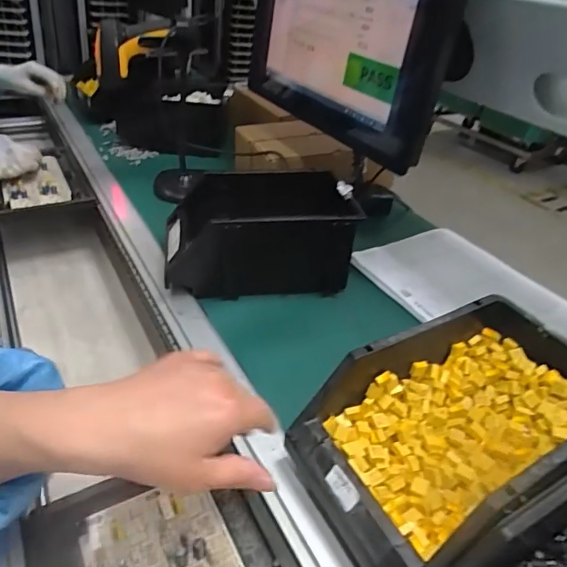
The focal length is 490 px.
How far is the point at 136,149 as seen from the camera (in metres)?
1.01

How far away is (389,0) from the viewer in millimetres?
548

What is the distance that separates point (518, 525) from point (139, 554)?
26.7 centimetres

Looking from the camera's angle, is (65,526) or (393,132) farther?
(393,132)

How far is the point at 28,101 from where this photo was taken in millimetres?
1389

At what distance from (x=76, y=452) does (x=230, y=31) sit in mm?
1740

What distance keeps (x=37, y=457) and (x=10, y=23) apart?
1.40 m

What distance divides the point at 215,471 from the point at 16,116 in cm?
148.9

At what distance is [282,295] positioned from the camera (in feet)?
2.16

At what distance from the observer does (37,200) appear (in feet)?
2.73

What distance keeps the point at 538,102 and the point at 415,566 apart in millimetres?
484

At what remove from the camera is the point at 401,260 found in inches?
30.41

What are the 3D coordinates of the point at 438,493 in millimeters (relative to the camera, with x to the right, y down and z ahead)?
(116, 157, 397)

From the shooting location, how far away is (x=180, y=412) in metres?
0.32

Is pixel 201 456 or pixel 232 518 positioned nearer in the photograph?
pixel 201 456

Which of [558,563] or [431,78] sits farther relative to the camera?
[431,78]

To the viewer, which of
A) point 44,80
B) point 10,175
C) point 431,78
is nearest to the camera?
point 431,78

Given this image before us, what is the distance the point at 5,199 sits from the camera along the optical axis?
2.656 feet

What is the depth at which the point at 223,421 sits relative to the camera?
32.3cm

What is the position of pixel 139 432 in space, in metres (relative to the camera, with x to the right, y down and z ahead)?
(-0.087, 0.089, 0.307)

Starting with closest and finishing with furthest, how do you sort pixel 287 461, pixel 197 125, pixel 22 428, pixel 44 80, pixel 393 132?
pixel 22 428, pixel 287 461, pixel 393 132, pixel 44 80, pixel 197 125

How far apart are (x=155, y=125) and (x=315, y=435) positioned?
3.098ft

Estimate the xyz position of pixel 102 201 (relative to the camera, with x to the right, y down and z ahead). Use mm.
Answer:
(-312, -142, 833)
